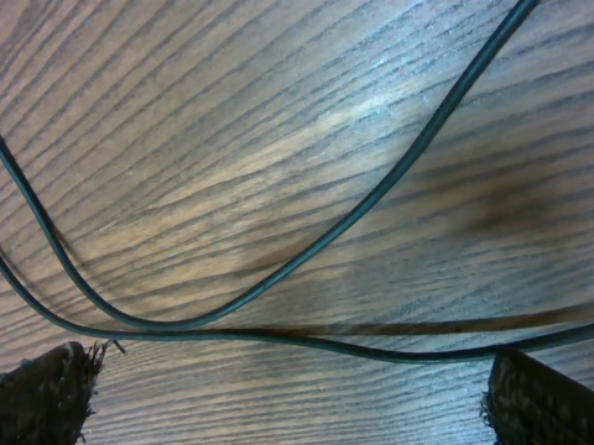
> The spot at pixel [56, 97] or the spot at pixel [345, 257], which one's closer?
The spot at pixel [345, 257]
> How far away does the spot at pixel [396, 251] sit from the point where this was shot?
5.6 inches
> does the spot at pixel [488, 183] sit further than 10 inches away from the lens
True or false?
False
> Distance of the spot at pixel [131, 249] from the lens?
7.2 inches
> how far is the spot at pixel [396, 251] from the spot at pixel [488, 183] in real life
1.5 inches
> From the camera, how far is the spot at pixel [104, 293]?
7.7 inches
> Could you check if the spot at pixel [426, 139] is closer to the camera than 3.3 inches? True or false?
False
